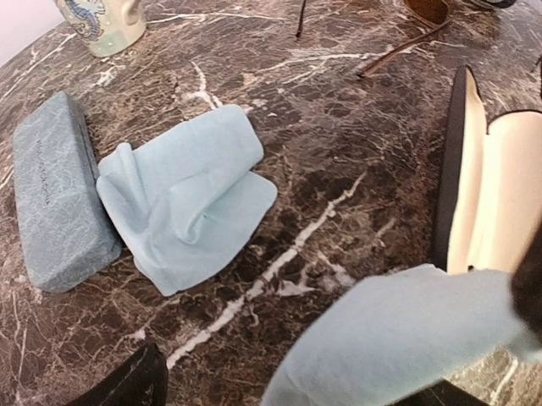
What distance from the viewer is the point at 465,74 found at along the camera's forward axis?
0.14 m

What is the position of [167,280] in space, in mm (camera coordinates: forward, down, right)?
(149, 42, -53)

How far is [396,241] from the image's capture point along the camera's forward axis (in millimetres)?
162

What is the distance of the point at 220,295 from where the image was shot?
15.9 centimetres

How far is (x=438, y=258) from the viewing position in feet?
0.38

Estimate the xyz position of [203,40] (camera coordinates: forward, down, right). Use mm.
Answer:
(250, -161, -59)

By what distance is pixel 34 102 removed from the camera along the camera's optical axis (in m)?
0.25

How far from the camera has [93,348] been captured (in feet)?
0.49

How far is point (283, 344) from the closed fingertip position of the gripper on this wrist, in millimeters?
59

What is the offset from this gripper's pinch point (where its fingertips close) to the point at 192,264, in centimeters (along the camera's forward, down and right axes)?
(6.2, -2.1, -4.1)

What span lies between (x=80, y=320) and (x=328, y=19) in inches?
13.32

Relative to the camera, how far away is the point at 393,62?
221 millimetres

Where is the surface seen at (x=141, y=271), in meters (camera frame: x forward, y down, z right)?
(0.168, 0.043, -0.077)

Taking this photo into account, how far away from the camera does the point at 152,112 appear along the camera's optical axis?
218mm

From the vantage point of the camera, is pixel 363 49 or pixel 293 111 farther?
pixel 363 49

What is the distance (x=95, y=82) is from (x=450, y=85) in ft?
1.12

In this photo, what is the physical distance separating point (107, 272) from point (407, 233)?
193mm

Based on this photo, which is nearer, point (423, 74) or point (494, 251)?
point (494, 251)

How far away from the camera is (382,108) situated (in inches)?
7.90

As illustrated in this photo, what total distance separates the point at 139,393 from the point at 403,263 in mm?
151

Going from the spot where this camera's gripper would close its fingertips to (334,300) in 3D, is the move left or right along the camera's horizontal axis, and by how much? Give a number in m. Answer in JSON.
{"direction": "right", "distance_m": 0.037}

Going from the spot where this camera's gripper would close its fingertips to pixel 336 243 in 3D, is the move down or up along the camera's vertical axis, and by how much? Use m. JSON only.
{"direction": "up", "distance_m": 0.031}

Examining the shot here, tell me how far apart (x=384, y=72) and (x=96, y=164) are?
24.9 centimetres

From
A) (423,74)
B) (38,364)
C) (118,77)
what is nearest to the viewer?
(38,364)

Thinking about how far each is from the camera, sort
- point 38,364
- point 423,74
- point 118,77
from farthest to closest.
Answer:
point 118,77, point 423,74, point 38,364

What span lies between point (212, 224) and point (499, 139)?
226mm
